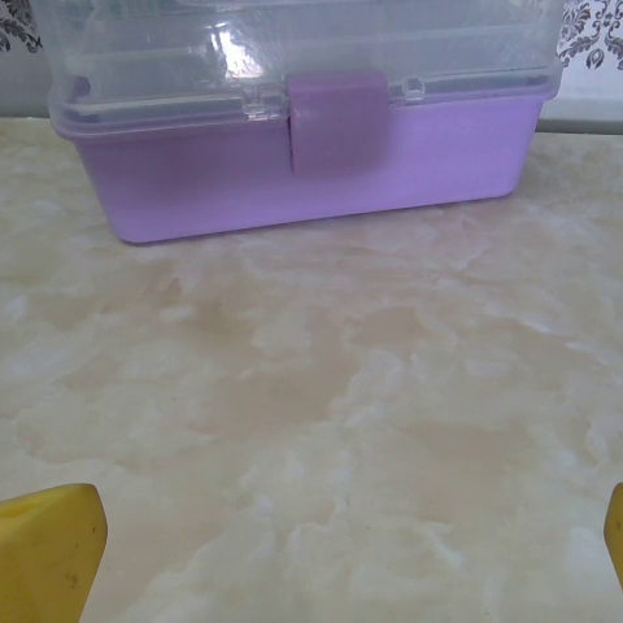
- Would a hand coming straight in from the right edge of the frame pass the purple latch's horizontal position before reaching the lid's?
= yes
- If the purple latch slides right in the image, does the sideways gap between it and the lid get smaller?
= no
